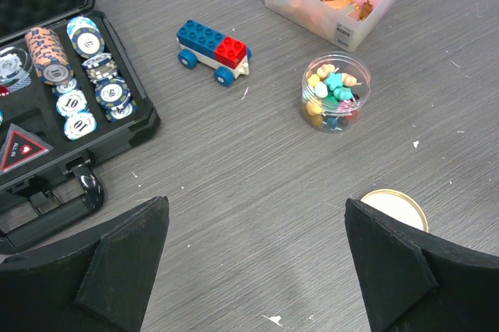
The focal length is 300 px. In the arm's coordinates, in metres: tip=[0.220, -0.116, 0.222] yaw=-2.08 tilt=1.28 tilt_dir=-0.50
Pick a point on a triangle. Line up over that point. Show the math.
Triangle: pixel (25, 146)
Where the gripper would land: (264, 256)
Offset right in the picture ~ -0.279 m
Offset up in the picture ~ 0.117 m
Picture right, in the arm's axes = (cos(yaw), sin(yaw)) = (cos(-2.08), sin(-2.08)) = (-0.487, -0.873)
Picture up, in the arm's axes = (-sin(yaw), cos(yaw)) = (0.873, -0.487)
Move = offset right * picture right + offset up * picture up = -0.279 * (-0.487, -0.873) + 0.117 * (0.873, -0.487) = (0.238, 0.187) m
Target = tip + move = (0.220, -0.116) + (0.238, 0.187) = (0.458, 0.071) m
Distance to move = sqrt(0.238**2 + 0.187**2) = 0.303 m
Lined up already (within 0.02 m)? 0.303 >= 0.02, so no
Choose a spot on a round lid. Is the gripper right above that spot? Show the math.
Round lid: pixel (389, 200)
Where the gripper would land: (264, 256)
Offset right in the picture ~ 0.152 m
Offset up in the picture ~ 0.064 m
Picture right, in the arm's axes = (cos(yaw), sin(yaw)) = (cos(-2.08), sin(-2.08)) = (-0.487, -0.873)
Picture up, in the arm's axes = (-sin(yaw), cos(yaw)) = (0.873, -0.487)
Move = offset right * picture right + offset up * picture up = 0.152 * (-0.487, -0.873) + 0.064 * (0.873, -0.487) = (-0.018, -0.164) m
Target = tip + move = (0.220, -0.116) + (-0.018, -0.164) = (0.202, -0.280) m
Distance to move = sqrt((-0.018)**2 + (-0.164)**2) = 0.165 m
Lined up (within 0.02 m)? 0.165 >= 0.02, so no
